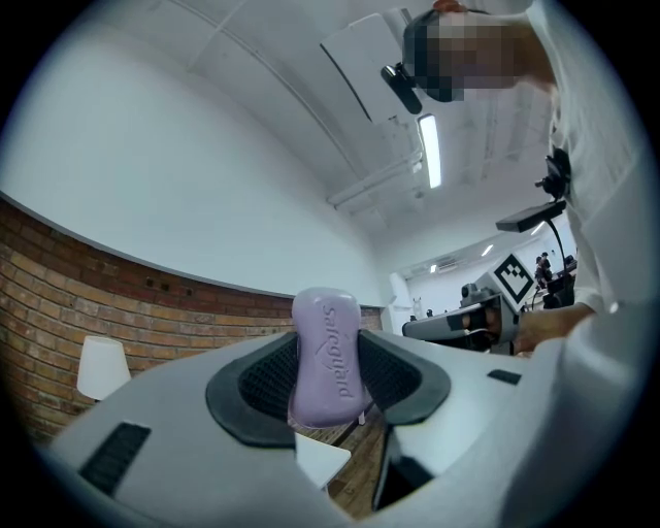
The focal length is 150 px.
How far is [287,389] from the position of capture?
0.270 feet

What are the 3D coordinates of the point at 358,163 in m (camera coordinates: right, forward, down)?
(0.449, 2.130, -1.500)

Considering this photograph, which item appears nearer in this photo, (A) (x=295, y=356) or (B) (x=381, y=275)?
(A) (x=295, y=356)

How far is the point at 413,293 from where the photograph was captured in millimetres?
5496

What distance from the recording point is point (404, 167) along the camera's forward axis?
1.645 meters

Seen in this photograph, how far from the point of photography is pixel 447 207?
110.43 inches

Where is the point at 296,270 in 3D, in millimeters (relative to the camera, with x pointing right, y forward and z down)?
(-235, 1106, 68)

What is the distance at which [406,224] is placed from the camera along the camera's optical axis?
3172 millimetres

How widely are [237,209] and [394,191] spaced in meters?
2.555

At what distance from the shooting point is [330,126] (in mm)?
1566

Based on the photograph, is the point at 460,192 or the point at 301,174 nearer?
the point at 301,174

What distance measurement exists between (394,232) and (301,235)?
8.656 feet

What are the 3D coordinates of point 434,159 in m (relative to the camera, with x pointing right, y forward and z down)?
(1.446, 1.661, -1.400)

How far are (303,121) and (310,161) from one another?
0.547 m

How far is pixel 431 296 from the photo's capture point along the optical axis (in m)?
5.137

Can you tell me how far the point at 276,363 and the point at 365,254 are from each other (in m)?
2.826

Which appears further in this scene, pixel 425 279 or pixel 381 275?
pixel 425 279

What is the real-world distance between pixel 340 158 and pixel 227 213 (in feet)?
5.896

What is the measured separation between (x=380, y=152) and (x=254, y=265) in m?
2.378

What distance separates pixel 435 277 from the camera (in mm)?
5185

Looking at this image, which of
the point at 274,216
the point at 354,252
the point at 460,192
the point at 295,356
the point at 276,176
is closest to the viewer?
the point at 295,356

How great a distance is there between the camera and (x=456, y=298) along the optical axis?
464.8cm

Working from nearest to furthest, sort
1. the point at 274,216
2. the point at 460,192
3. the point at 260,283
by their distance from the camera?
the point at 260,283, the point at 274,216, the point at 460,192
